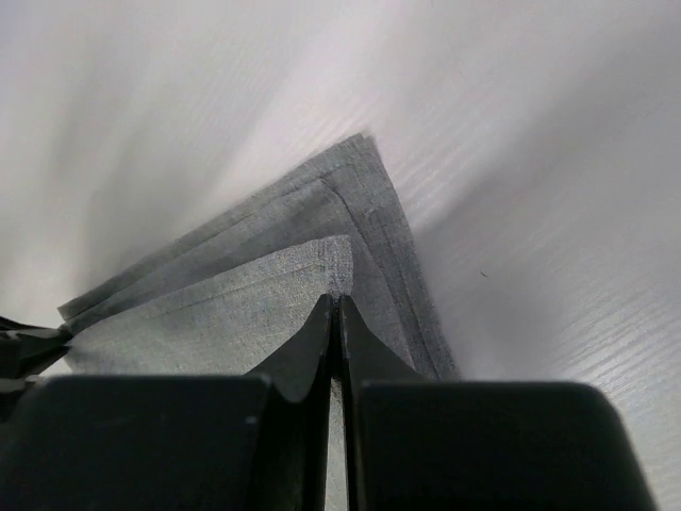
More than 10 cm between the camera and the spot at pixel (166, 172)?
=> Yes.
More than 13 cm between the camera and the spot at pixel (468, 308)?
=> Yes.
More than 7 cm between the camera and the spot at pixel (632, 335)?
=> Yes.
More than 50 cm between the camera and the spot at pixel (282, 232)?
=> No.
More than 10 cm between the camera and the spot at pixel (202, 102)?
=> Yes.
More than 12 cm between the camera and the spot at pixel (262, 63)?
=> Yes.
